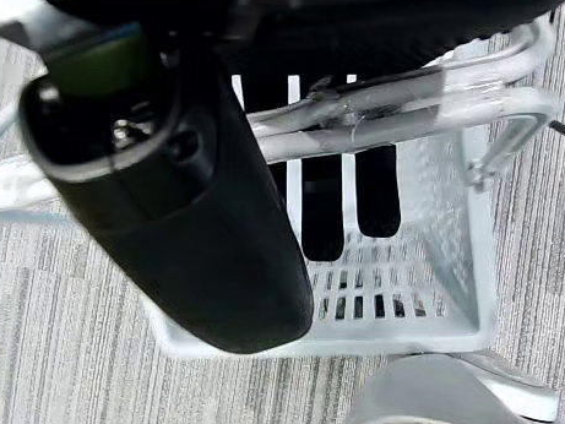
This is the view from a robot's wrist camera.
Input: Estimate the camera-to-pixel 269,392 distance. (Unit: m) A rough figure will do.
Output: 0.63
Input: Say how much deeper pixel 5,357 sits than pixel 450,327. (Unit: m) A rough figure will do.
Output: 0.49
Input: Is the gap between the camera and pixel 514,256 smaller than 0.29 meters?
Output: No.
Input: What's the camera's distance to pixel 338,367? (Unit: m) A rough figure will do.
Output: 0.60
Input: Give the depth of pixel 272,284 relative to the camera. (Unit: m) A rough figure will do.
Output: 0.08
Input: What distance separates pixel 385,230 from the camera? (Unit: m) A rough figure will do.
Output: 0.14
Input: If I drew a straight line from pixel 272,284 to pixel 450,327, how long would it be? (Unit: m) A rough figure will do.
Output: 0.22
